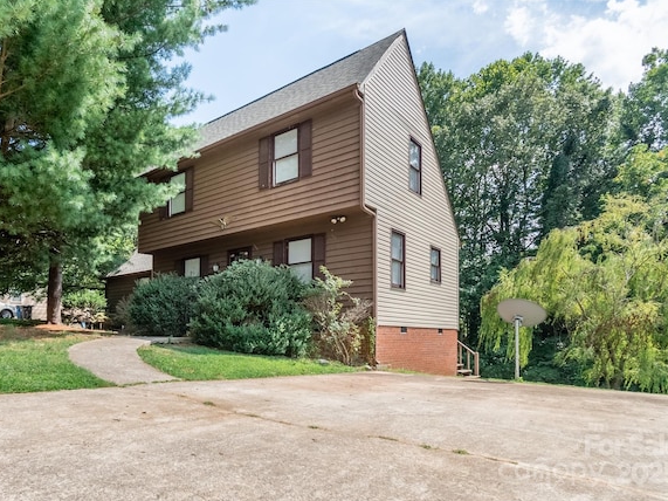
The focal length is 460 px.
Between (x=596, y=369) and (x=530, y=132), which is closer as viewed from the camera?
(x=596, y=369)

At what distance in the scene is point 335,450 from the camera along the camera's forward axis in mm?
3075

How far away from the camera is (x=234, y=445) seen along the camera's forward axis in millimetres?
3103

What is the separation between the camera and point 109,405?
14.5 ft

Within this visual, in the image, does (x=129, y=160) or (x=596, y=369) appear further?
(x=596, y=369)

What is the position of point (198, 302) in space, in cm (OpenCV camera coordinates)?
(-317, 122, 1077)

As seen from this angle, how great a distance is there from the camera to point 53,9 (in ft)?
23.4

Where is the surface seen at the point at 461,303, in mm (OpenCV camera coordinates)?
(6531, 2728, 23710)

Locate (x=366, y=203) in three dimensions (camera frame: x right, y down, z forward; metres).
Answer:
(0.75, -1.08, 10.55)

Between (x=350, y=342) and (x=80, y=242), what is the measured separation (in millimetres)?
7140

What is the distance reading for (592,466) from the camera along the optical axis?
9.28 ft

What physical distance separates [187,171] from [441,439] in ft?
43.5

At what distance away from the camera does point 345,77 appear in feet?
39.9

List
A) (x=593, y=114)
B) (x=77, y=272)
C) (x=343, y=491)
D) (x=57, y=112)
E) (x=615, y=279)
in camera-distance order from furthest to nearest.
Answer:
1. (x=593, y=114)
2. (x=77, y=272)
3. (x=615, y=279)
4. (x=57, y=112)
5. (x=343, y=491)

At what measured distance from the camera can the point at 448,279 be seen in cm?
1530

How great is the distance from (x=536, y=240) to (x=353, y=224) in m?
17.8

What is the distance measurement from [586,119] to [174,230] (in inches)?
862

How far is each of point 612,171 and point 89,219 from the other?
81.9ft

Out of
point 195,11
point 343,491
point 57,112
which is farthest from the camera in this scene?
point 195,11

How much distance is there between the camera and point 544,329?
22.5 metres

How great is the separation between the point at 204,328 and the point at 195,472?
26.1 feet

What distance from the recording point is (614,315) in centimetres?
1183

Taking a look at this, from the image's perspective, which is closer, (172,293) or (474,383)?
(474,383)
